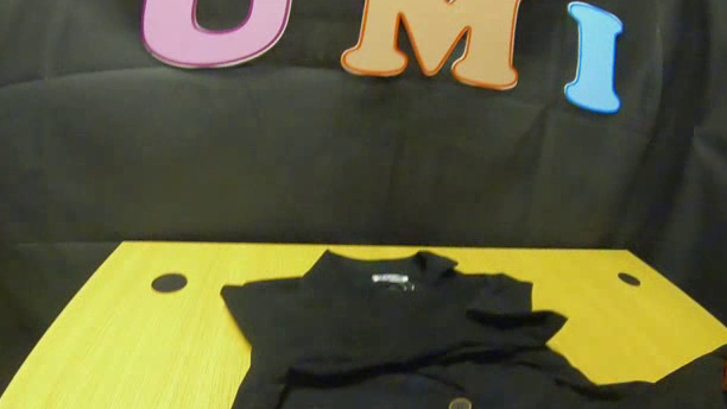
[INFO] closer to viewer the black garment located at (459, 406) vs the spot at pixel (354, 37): the black garment located at (459, 406)
